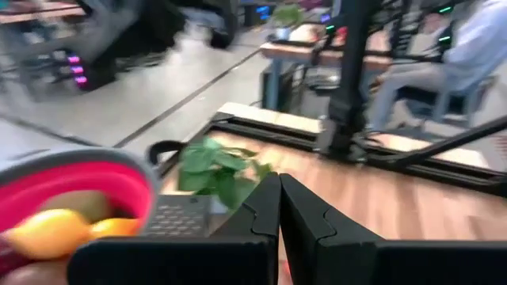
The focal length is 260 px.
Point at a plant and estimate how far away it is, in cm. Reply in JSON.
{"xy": [287, 13], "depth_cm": 172.1}
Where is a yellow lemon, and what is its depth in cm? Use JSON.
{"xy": [48, 236], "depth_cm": 22.0}
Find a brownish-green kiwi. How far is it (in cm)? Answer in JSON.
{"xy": [87, 202], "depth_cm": 27.5}
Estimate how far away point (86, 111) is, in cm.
263.3
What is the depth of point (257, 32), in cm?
561.4
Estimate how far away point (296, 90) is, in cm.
265.4
